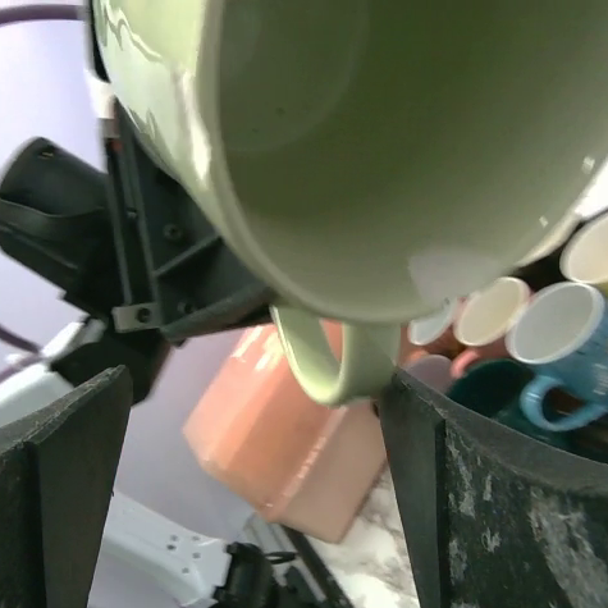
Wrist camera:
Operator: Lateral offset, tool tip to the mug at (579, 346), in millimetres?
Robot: right 243 millimetres
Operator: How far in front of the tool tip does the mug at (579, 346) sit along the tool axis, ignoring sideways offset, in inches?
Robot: 5.6 inches
